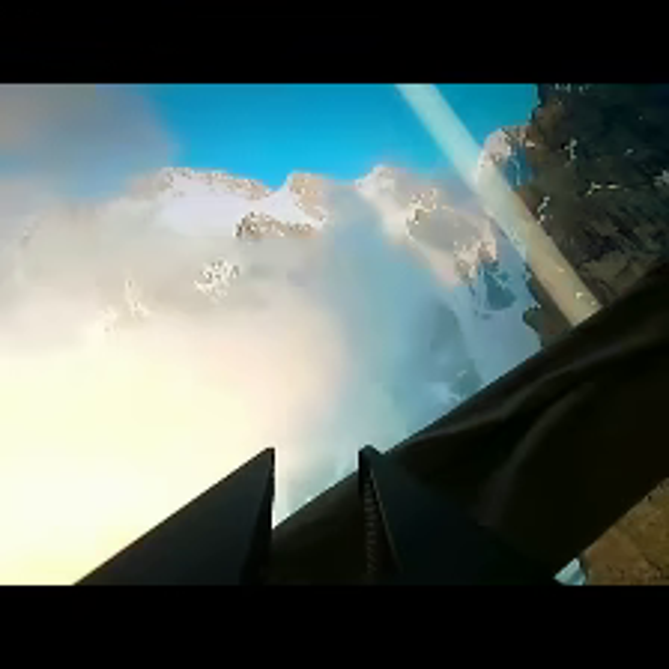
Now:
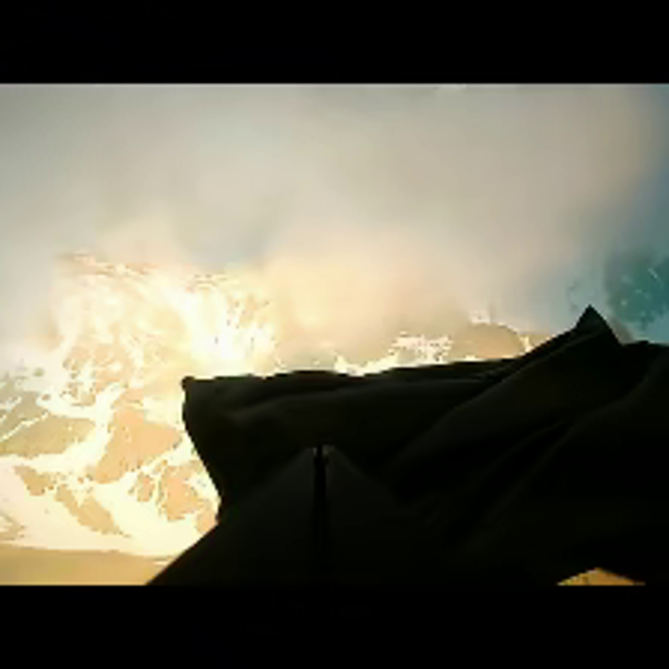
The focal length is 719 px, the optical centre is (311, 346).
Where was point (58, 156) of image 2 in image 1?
out of view
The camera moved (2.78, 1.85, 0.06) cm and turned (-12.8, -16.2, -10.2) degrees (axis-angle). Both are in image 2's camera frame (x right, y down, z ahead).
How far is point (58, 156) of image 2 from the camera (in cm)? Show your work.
Match in image 1: out of view, so can't triangulate
Depth ≈ 47.2 cm
